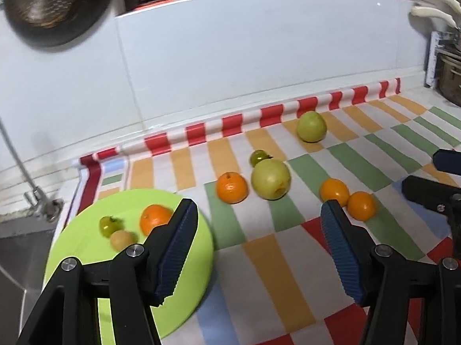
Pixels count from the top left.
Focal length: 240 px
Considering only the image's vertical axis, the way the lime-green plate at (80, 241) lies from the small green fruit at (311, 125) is down.
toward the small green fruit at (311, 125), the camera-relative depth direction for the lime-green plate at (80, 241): farther
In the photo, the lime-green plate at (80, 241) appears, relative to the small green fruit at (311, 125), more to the left.
